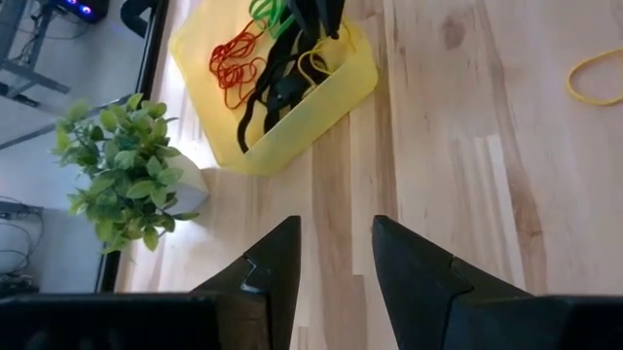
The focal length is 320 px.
Estimate the camera's range to the point at (99, 193). (in millimeters)
=> 282mm
Tell me the distance between the camera and the point at (437, 195). (in millimeters)
=> 271mm
What is the distance between the camera and the point at (188, 117) in millimeters?
=> 472mm
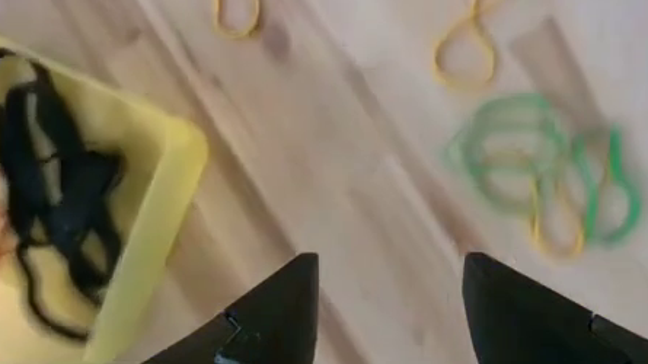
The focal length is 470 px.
Estimate the camera's range to the point at (444, 61). (in millimeters)
=> 291mm
Tell me the distance between the camera and the point at (354, 72). (in millimeters)
=> 303mm
What is the distance between the camera and the point at (56, 191) in millimeters?
=> 333mm
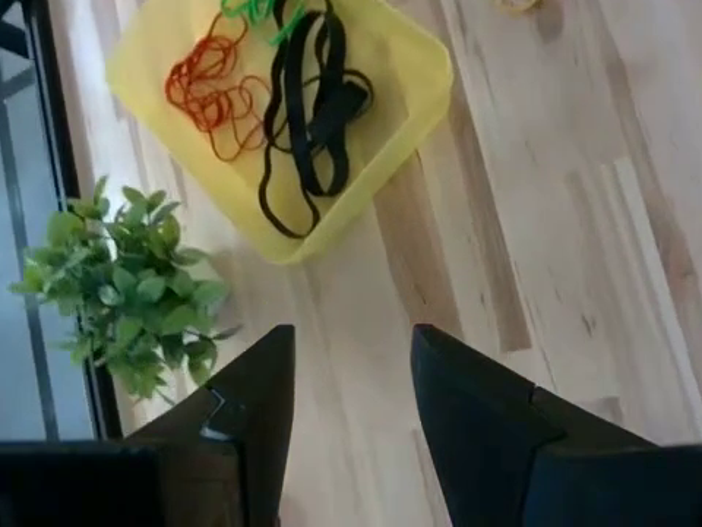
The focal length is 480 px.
Estimate the camera's range to the point at (603, 76). (in millimeters)
=> 328mm
Tell me the distance between the camera and the point at (680, 308). (in millimeters)
=> 315mm
What is the distance between the camera and the point at (484, 450) in millimeters?
=> 73mm
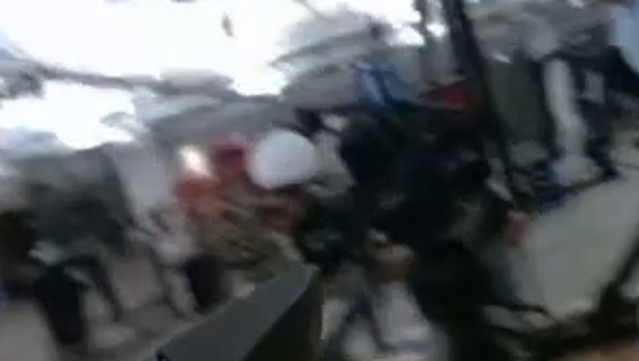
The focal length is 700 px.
Estimate the camera's range to the point at (37, 171). (in millimeters)
=> 4699mm
Tell me the distance between the camera and the point at (424, 137). (in millimeters)
=> 635mm
What is the distance between the camera and the point at (132, 117) in millimeters?
=> 4599mm
